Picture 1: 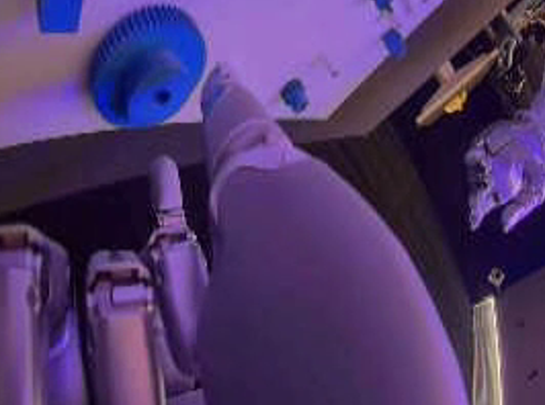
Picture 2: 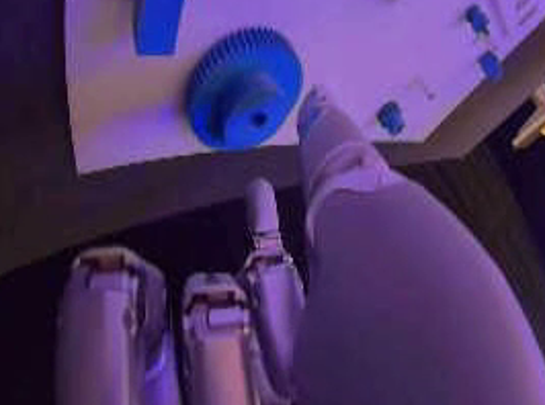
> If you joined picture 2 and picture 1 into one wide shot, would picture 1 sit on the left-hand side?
no
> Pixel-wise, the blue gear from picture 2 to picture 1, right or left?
left
